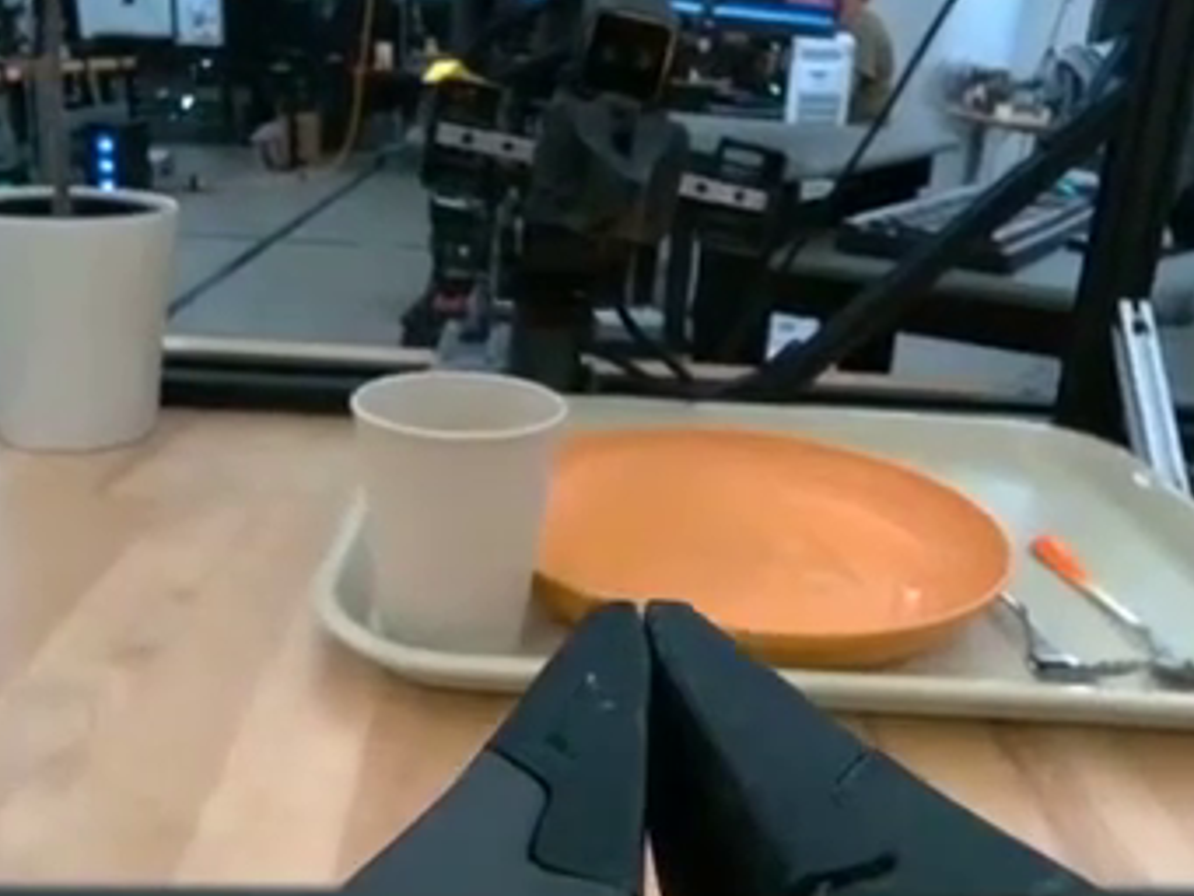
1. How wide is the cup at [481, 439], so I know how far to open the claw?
6.7 cm
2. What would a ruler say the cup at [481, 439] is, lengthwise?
11.4 cm
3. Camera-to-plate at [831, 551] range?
56.4 cm
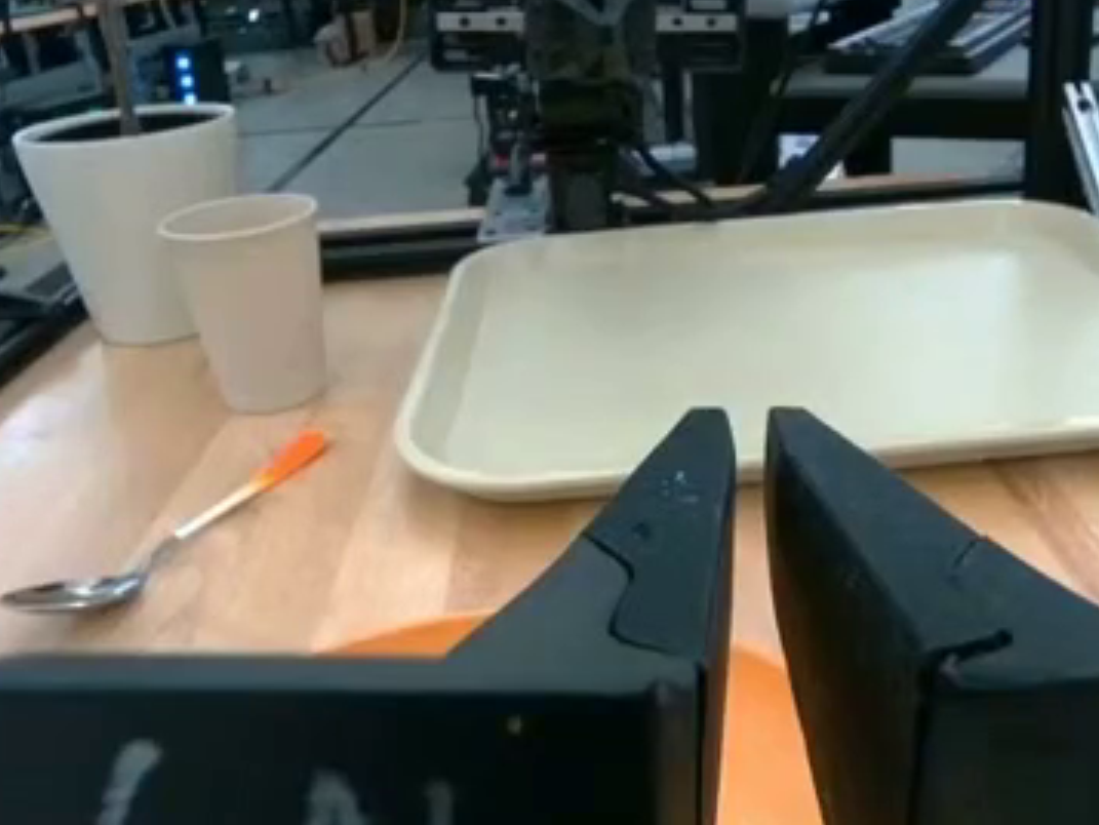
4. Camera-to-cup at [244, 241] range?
50.5 cm
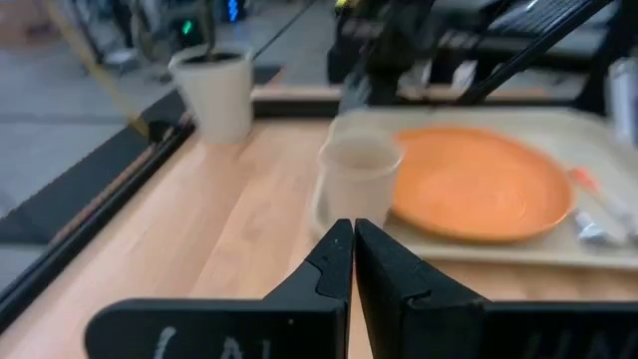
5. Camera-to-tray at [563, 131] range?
53.9 cm
